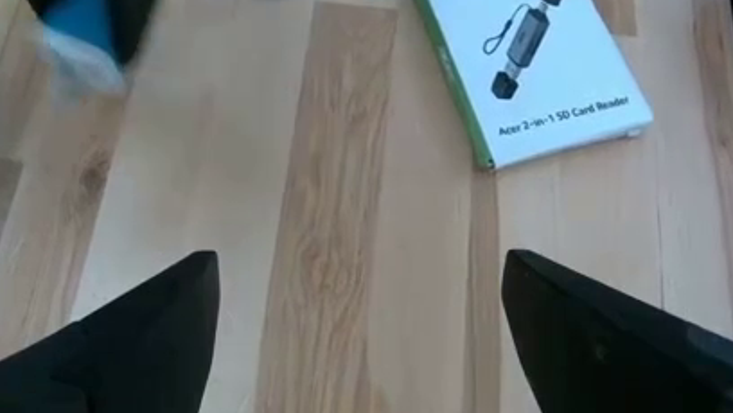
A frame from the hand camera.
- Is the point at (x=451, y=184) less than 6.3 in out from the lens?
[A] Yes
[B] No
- B
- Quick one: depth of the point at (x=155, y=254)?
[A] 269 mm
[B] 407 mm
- A
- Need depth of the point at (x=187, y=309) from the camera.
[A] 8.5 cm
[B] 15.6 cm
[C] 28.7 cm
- A
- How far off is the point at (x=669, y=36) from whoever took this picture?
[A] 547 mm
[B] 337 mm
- B
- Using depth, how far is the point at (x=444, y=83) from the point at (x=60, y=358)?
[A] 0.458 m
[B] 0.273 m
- B
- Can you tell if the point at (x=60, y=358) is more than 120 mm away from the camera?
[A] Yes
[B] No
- B
